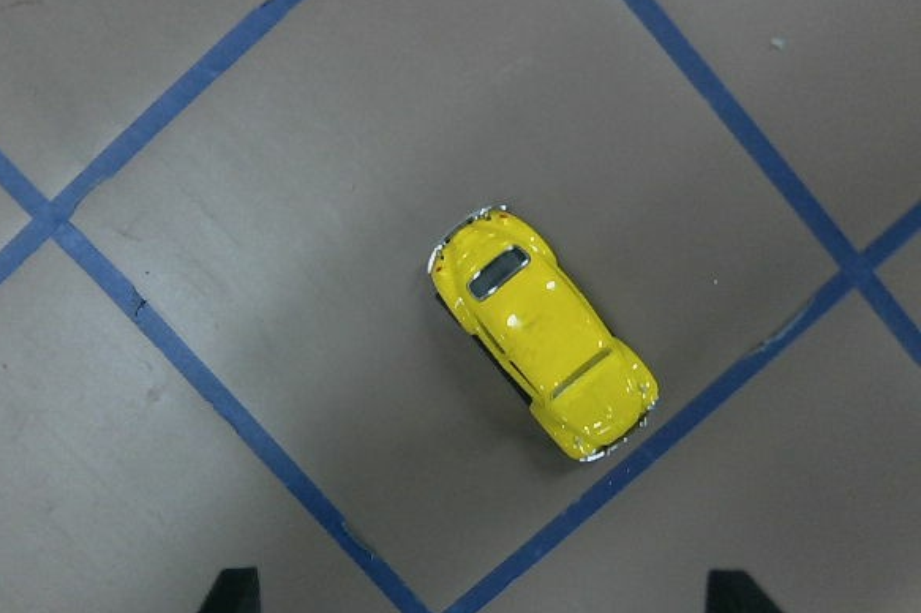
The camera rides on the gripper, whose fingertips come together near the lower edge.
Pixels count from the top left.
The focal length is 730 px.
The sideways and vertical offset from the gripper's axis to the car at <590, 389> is 5.3 centimeters to the right and 1.8 centimeters up.
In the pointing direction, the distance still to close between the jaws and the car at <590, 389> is 12.7 centimeters.
